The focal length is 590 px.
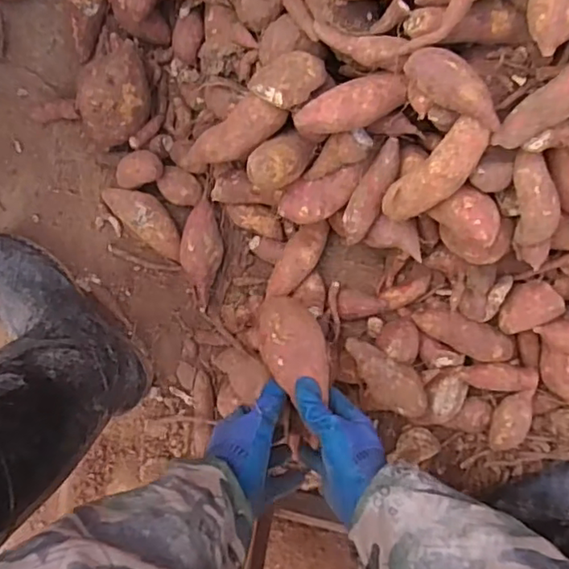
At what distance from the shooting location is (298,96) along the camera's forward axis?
0.487m

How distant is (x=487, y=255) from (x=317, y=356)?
19.0 centimetres

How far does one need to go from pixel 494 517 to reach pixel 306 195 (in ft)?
1.026

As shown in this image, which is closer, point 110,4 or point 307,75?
point 307,75

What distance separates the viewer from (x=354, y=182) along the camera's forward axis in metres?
0.569

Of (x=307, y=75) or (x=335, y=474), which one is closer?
(x=307, y=75)

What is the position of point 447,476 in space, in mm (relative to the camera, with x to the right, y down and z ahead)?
(193, 226, 726)

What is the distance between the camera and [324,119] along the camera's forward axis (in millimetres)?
475

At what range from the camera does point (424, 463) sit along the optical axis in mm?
715

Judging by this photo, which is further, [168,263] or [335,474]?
[168,263]

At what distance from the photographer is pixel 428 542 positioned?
0.441 meters

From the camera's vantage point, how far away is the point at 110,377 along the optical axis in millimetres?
609

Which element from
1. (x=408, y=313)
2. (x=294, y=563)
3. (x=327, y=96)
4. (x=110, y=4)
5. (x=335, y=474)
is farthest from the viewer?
(x=294, y=563)

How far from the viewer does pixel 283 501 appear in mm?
708

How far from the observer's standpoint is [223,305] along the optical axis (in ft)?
2.304

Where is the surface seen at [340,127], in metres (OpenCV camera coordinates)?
(0.047, -0.131, 0.483)

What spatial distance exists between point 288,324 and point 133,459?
0.299 meters

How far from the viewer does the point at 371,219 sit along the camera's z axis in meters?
0.569

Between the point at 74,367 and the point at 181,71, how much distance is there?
0.348 meters

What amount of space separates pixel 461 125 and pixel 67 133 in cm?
46.0

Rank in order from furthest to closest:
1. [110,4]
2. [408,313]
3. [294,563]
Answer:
1. [294,563]
2. [408,313]
3. [110,4]

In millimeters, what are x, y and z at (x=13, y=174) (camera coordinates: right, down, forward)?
(-326, -133, 689)

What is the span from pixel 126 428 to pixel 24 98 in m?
0.418
